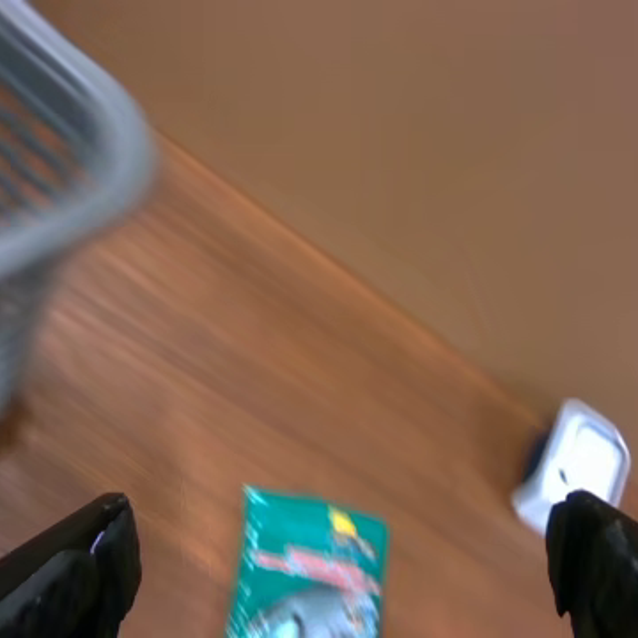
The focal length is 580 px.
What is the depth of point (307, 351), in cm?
61.5
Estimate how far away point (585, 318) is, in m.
0.62
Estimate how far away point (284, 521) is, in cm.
49.3
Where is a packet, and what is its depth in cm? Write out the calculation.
Position in the image: (312, 550)
Edge pixels: (239, 562), (381, 581)
Size in pixels = √((381 - 239)² + (581 - 562)²) = 143 px
True size ≈ 12.7 cm
Depth = focal length · true size / size in pixels = 580 · 12.7 / 143 = 51.5 cm
